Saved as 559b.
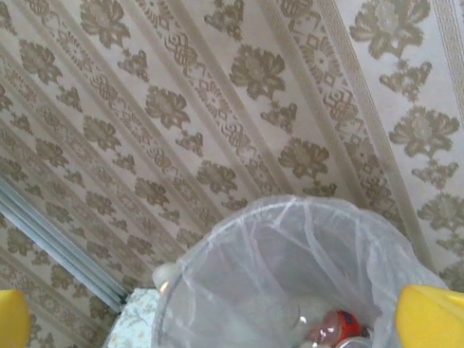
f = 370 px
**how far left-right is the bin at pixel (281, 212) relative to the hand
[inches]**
3.6 inches to the right.

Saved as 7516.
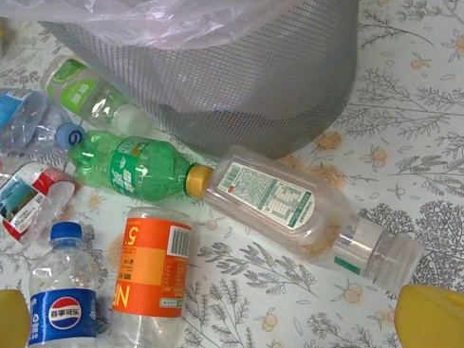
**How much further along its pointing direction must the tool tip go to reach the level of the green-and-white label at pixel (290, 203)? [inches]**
6.4 inches.

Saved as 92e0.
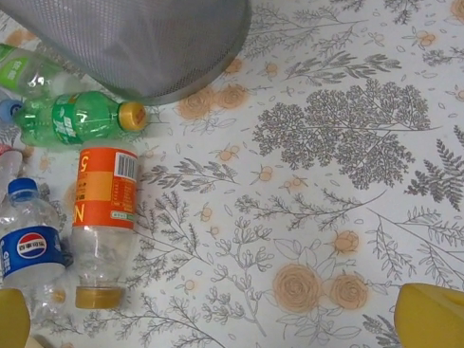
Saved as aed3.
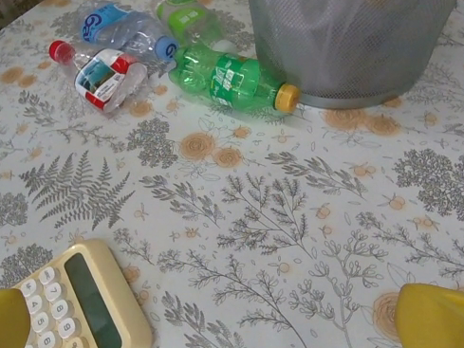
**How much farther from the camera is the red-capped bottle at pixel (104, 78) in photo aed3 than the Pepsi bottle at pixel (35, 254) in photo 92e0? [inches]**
5.0 inches.

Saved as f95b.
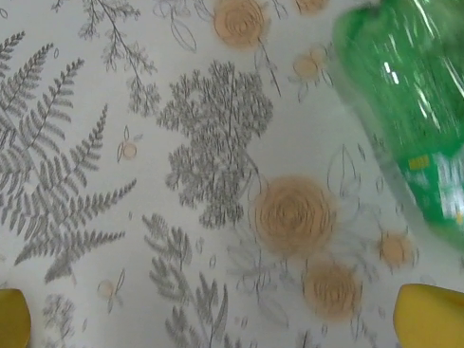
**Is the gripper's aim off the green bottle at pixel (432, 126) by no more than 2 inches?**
Nope.

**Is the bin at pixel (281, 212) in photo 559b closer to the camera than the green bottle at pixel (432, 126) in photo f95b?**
Nope.

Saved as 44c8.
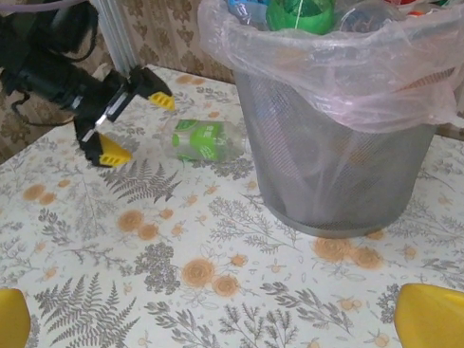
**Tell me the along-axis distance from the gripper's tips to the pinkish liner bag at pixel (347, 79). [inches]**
8.6 inches.

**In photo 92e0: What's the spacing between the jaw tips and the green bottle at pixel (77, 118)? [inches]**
13.4 inches.

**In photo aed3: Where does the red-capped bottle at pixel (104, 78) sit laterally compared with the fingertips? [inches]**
5.2 inches to the left.

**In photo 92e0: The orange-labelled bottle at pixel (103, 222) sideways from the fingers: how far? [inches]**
3.7 inches to the left.

